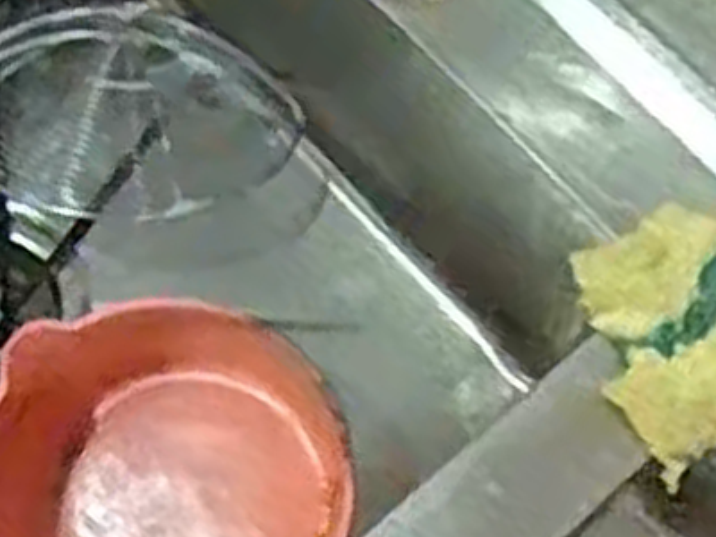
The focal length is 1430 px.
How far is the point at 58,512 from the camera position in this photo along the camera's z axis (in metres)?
0.708

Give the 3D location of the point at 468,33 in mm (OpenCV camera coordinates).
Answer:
(49, -106, 651)

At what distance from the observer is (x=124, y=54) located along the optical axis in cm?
70.3

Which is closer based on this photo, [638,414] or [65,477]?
[638,414]

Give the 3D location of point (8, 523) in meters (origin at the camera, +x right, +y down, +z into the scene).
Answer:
(-0.166, 0.121, 0.666)

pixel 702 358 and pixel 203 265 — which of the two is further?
pixel 203 265

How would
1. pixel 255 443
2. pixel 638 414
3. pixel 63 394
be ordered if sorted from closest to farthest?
pixel 638 414
pixel 63 394
pixel 255 443

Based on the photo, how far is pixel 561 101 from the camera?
64.0 cm

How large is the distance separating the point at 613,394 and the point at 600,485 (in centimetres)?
3.7

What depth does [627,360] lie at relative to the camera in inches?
23.09

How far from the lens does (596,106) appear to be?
63.5 cm

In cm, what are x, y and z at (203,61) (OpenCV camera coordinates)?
(-8.0, -10.7, 73.9)

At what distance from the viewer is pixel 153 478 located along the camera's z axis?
2.410 ft

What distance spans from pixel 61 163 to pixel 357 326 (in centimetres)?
17.5

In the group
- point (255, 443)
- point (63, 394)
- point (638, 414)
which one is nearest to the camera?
point (638, 414)

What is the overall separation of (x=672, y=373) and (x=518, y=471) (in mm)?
74

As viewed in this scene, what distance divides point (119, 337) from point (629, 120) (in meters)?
0.254

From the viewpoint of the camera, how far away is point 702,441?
1.923 ft

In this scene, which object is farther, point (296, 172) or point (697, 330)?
point (296, 172)

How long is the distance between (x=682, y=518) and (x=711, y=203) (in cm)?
22.2

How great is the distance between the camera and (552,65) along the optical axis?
641 mm

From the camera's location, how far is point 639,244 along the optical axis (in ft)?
2.014

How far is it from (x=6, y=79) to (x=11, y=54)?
0.015m
